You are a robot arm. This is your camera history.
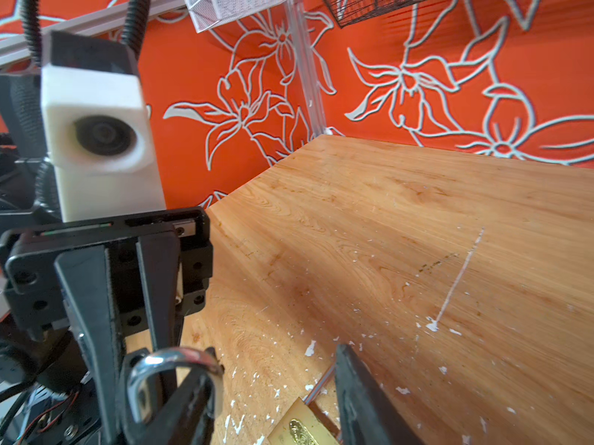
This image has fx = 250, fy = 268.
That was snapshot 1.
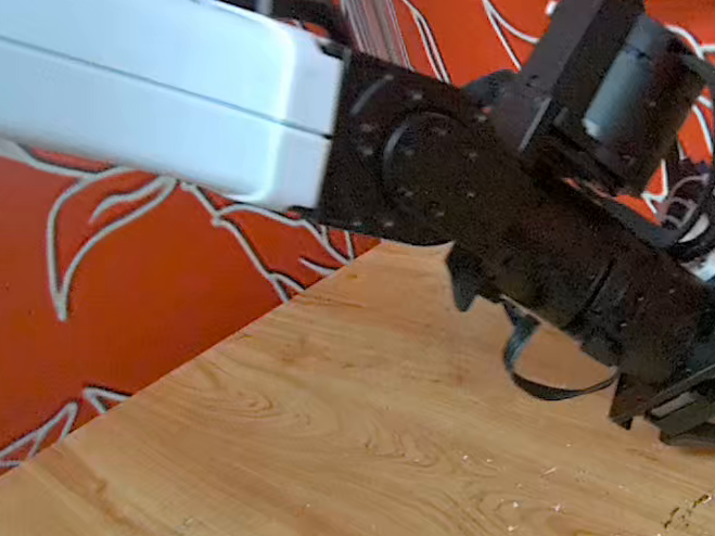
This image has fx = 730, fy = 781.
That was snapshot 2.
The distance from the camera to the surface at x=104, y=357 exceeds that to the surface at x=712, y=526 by forty-four centimetres.
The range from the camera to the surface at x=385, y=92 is twenty-eight centimetres.
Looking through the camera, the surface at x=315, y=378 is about sixty-four centimetres away.
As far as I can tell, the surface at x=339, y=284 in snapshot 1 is thirty-seven centimetres from the camera.
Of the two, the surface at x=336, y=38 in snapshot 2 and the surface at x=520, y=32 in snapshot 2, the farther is the surface at x=520, y=32 in snapshot 2.
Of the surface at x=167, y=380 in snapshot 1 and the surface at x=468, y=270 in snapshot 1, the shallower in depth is the surface at x=167, y=380 in snapshot 1.
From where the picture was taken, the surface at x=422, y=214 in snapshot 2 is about twenty-eight centimetres away.
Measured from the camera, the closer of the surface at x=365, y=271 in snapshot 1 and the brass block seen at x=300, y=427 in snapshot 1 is the brass block seen at x=300, y=427 in snapshot 1.
